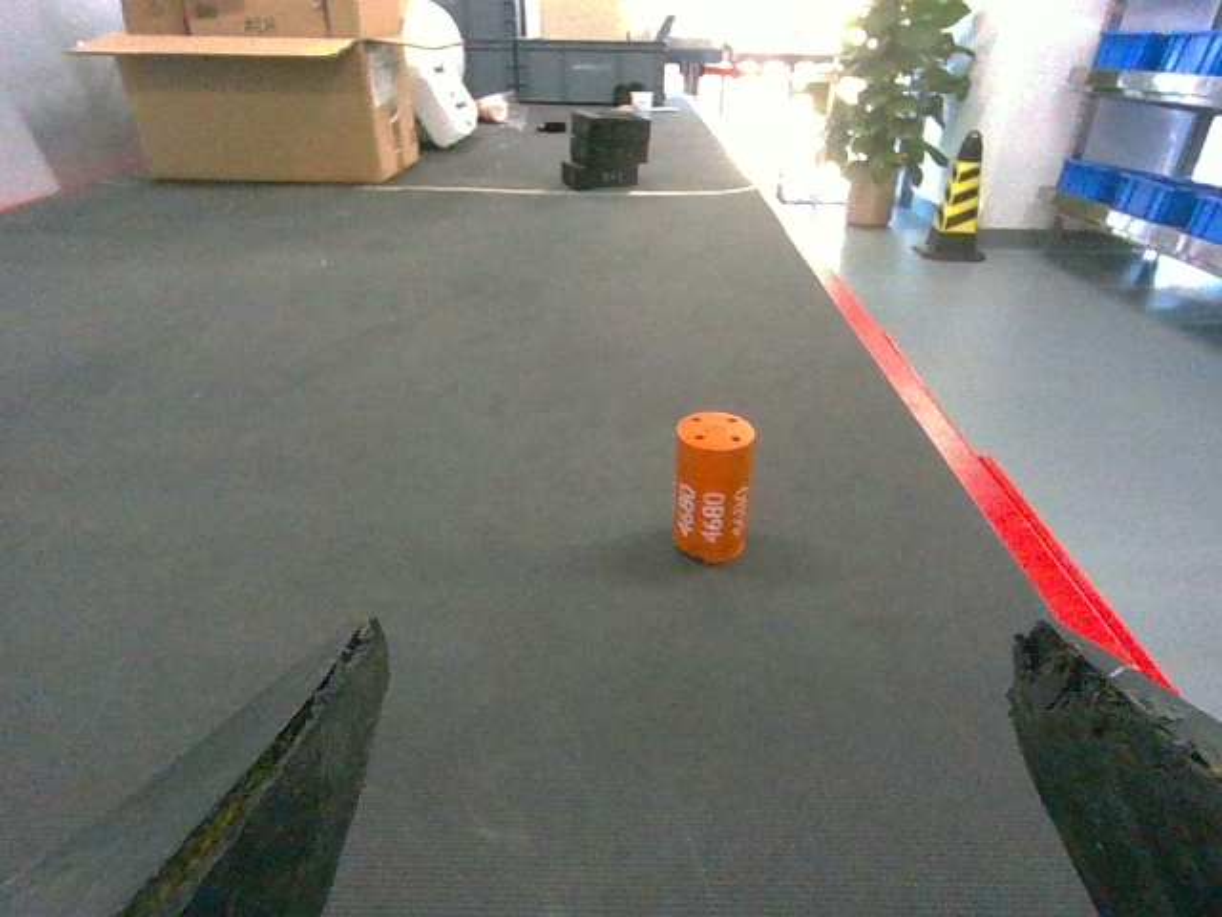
[request] Is the width of the upright orange cap seen at (716, 488) above 3 cm? Return a boolean.
[reply] True
[request] What's the depth of the upright orange cap seen at (716, 488) in this frame? Answer in a sentence.
[reply] It's 44 cm away.
[request] Compute the real length of the upright orange cap seen at (716, 488). Tell me briefly.
[reply] Probably 9 cm.
